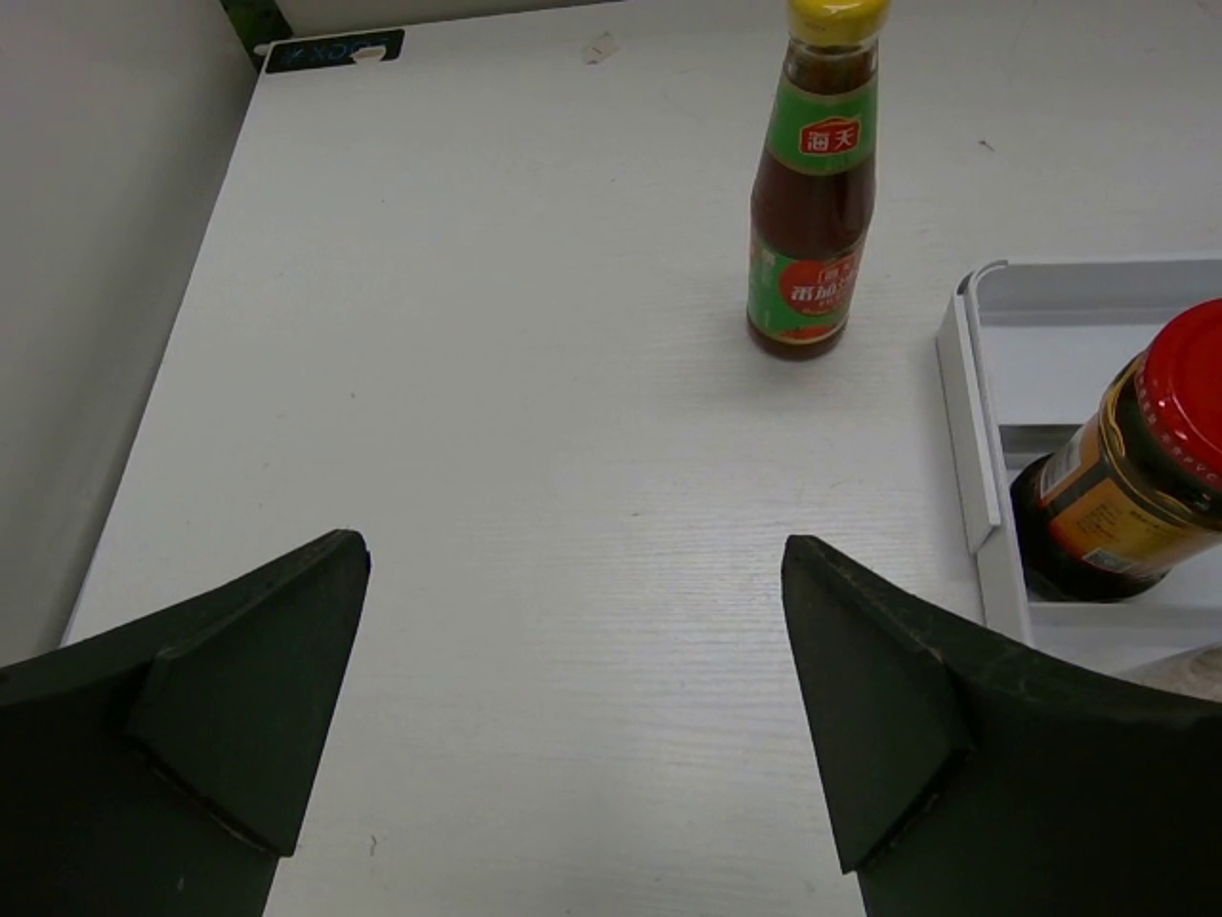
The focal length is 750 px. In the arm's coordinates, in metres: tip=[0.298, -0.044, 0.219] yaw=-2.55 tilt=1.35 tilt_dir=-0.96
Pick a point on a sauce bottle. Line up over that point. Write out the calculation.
Sauce bottle: at (812, 199)
Spot straight below the gripper: (642, 714)
Offset right in the picture ≈ 0.083 m
Offset up in the picture ≈ 0.181 m
Picture right, in the arm's axes = (cos(yaw), sin(yaw)) = (cos(-2.55), sin(-2.55)) = (-0.830, -0.558)
Picture up, in the arm's axes = (-sin(yaw), cos(yaw)) = (0.558, -0.830)
Move = offset right × picture right + offset up × picture up = 0.083 × (-0.830, -0.558) + 0.181 × (0.558, -0.830) = (0.032, -0.197) m
Goal = tip + move = (0.298, -0.044) + (0.032, -0.197) = (0.330, -0.241) m
Distance to move = √(0.032² + (-0.197)²) = 0.200 m
Lined up to begin with (within 0.02 m)? 0.200 ≥ 0.02, so no
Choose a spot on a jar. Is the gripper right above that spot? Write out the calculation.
Jar: at (1121, 505)
Spot straight below the gripper: (642, 714)
Offset right in the picture ≈ 0.169 m
Offset up in the picture ≈ 0.048 m
Picture right, in the arm's axes = (cos(yaw), sin(yaw)) = (cos(-2.55), sin(-2.55)) = (-0.830, -0.558)
Picture up, in the arm's axes = (-sin(yaw), cos(yaw)) = (0.558, -0.830)
Move = offset right × picture right + offset up × picture up = 0.169 × (-0.830, -0.558) + 0.048 × (0.558, -0.830) = (-0.113, -0.134) m
Goal = tip + move = (0.298, -0.044) + (-0.113, -0.134) = (0.185, -0.178) m
Distance to move = √((-0.113)² + (-0.134)²) = 0.175 m
Lined up (within 0.02 m)? 0.175 ≥ 0.02, so no
